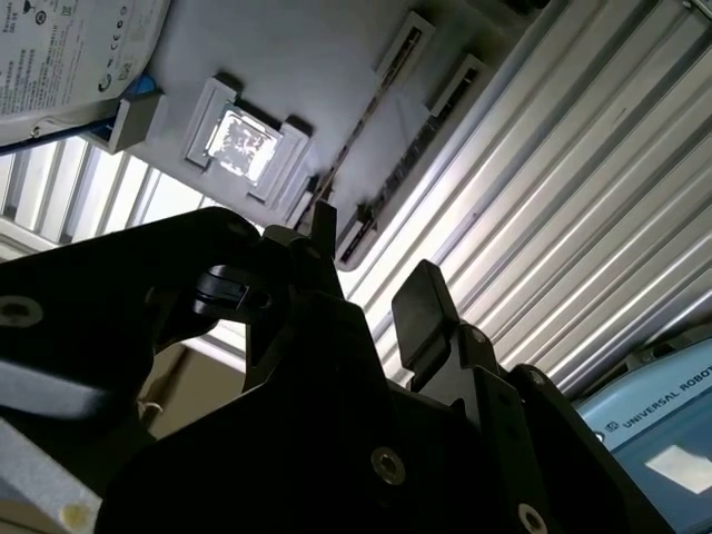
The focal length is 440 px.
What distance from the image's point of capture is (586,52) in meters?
0.245

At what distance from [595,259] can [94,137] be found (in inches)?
12.80

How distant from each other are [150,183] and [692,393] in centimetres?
40.9

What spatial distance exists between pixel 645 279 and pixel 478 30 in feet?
0.697

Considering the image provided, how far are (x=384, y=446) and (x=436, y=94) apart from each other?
228 millimetres

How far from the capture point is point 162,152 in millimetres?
275

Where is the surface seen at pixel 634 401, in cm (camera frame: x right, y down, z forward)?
(20.6, 9.9, 32.1)

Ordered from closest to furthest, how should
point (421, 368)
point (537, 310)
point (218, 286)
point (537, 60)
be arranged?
point (218, 286), point (421, 368), point (537, 60), point (537, 310)

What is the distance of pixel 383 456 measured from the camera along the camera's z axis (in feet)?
0.209

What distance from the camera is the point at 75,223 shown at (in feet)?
1.026

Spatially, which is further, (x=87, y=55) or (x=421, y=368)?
(x=87, y=55)

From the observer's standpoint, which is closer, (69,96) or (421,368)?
(421,368)

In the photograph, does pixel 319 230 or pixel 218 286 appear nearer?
pixel 218 286

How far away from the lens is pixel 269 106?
25.8 centimetres

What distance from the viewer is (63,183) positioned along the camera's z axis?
298 mm

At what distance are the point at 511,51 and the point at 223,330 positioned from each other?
0.920 ft

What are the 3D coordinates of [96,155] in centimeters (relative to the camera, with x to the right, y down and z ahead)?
(-17.0, -7.3, 28.7)

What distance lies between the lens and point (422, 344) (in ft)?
0.428

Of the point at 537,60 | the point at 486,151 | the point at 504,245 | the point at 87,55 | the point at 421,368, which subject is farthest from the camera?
the point at 504,245

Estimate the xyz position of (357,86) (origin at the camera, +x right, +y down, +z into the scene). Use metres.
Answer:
(0.001, -0.103, 0.250)

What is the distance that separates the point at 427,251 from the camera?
1.018ft

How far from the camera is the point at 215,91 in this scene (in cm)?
24.8

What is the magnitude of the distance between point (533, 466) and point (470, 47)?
227 mm
